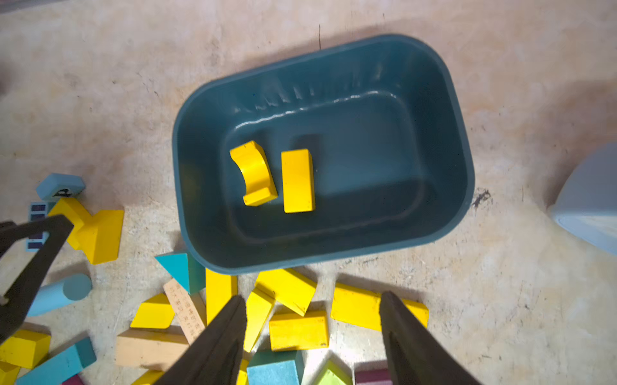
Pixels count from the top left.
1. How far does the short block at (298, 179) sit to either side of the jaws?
left 14 millimetres
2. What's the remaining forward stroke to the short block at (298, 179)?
about 135 millimetres
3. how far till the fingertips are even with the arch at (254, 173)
about 153 millimetres
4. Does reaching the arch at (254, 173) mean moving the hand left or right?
left
